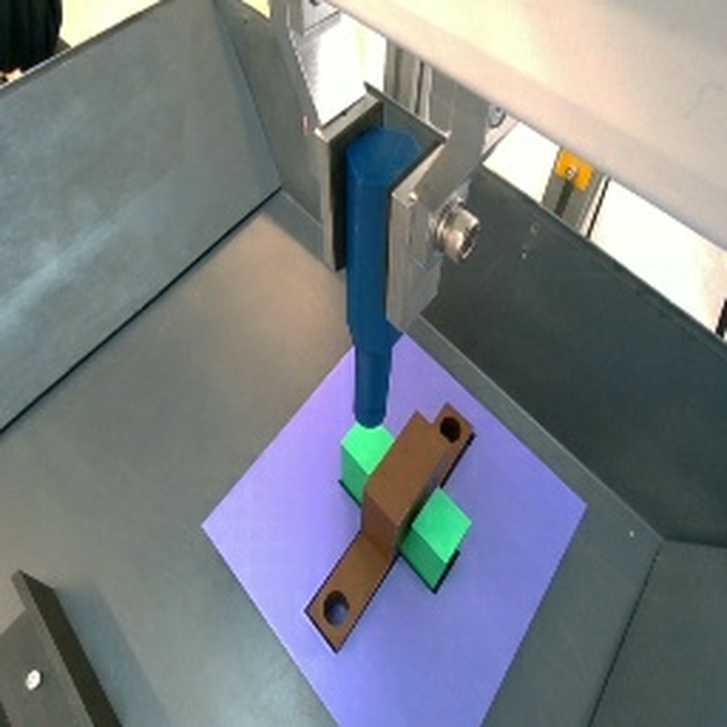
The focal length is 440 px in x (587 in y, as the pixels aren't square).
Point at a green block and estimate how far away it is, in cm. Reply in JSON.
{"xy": [430, 546], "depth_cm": 30.4}
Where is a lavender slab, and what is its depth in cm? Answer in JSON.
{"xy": [418, 654], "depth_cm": 32.4}
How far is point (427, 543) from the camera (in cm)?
30.6
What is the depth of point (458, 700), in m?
0.312
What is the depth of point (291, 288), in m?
0.536
